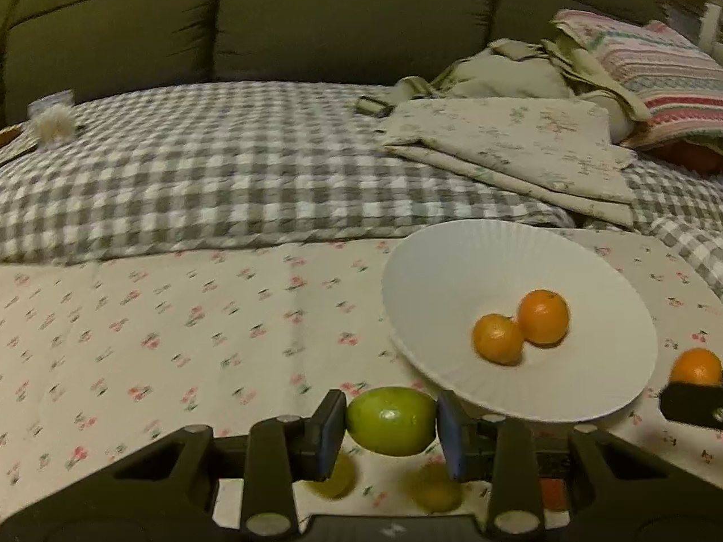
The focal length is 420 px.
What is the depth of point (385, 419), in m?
0.138
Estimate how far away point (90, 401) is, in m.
0.234
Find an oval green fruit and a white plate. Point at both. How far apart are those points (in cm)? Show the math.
Oval green fruit: pixel (392, 422), depth ~ 13.8 cm
White plate: pixel (452, 274), depth ~ 33.7 cm
Difference across the image ~ 7.9 cm
Depth difference = 33.7 - 13.8 = 19.9 cm
Total distance = sqrt(difference across the image**2 + depth difference**2) = sqrt(7.9**2 + 19.9**2) = 21.4 cm
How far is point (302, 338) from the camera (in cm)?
29.7
